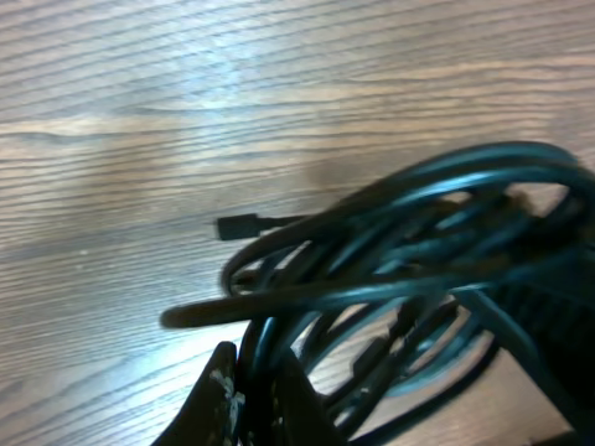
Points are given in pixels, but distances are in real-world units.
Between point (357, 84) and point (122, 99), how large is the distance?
0.509 feet

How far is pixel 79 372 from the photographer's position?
0.27 meters

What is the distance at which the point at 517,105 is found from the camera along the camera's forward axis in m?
0.32

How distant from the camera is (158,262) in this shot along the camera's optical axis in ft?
0.87

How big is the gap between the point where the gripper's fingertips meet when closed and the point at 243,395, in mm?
13

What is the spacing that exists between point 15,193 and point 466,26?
322 mm

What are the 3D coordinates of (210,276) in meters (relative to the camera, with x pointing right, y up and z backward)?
(-0.062, -0.038, -0.279)

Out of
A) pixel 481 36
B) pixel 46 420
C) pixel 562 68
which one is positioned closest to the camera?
pixel 46 420

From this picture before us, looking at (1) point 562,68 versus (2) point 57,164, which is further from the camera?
(1) point 562,68

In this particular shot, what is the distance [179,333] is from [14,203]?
0.14m

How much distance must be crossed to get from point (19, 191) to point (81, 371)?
5.09 inches

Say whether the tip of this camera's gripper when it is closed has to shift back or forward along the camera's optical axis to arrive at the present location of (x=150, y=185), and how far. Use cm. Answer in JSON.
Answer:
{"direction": "forward", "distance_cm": 15.8}

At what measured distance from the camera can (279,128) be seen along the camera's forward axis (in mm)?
270

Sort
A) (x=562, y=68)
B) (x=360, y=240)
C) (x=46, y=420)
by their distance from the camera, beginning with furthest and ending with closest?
(x=562, y=68)
(x=46, y=420)
(x=360, y=240)

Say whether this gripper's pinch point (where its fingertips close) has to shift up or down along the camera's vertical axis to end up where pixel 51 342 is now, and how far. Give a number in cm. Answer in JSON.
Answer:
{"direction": "down", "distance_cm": 4.7}

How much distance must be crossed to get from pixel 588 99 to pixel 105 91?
1.199 feet

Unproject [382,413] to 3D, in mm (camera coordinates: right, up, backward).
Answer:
(74, -168, -362)

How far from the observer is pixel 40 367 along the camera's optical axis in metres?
0.26

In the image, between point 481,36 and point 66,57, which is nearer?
point 66,57

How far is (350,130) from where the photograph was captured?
11.27 inches

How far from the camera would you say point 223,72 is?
0.25m

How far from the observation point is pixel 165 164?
253 mm

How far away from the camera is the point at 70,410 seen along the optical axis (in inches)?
10.64

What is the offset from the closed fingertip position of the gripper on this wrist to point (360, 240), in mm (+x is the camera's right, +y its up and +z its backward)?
(24, 30, -3)

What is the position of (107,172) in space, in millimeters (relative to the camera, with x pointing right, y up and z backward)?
(-119, 32, -243)

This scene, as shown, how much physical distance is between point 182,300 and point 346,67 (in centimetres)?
19.5

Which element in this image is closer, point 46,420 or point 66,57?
point 66,57
